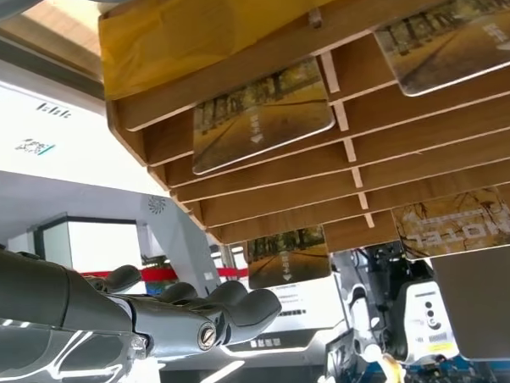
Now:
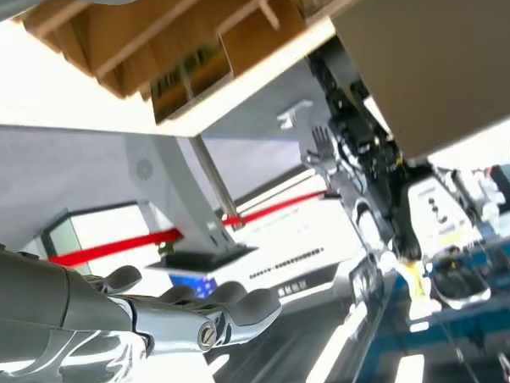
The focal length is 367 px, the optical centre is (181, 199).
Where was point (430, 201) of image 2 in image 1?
[427, 304]
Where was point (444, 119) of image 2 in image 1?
out of view
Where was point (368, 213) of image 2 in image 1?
[362, 300]
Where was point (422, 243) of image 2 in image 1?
[410, 344]
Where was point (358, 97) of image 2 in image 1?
hidden
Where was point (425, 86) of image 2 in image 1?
[495, 288]
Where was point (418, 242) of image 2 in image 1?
[407, 342]
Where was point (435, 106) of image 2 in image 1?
[502, 313]
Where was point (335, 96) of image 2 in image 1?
hidden
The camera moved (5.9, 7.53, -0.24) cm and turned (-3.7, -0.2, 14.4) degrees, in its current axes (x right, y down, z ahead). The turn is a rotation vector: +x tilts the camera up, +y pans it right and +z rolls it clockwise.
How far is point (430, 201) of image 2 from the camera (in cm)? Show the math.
In image 1: (427, 304)
Lens distortion: small
Without the rotation = (427, 304) rotated by (3.7, 0.2, -14.4) degrees = (442, 216)
Shift in y = 216 − 201 = 15 px
Pixels from centre = 216 − 199 = 17 px
Depth = (focal length × move down − pixels from centre × move ahead) / shift = (367 × 7.53 − 17 × (-0.24)) / 15 = (2763.51 − (-4.08)) / 15 = 2767.59 / 15 = 184.5 cm
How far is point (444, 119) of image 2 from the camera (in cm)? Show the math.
In image 1: out of view, so can't triangulate
Depth by eye ≈ 26.7 cm
